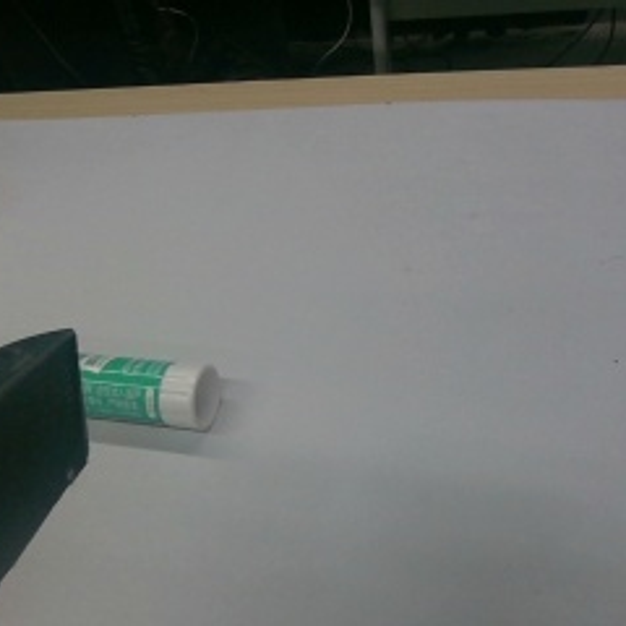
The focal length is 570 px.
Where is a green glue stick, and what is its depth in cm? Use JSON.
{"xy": [136, 389], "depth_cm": 21.6}
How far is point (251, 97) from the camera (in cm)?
47.9
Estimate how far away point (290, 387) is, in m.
0.235
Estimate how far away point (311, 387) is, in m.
0.233
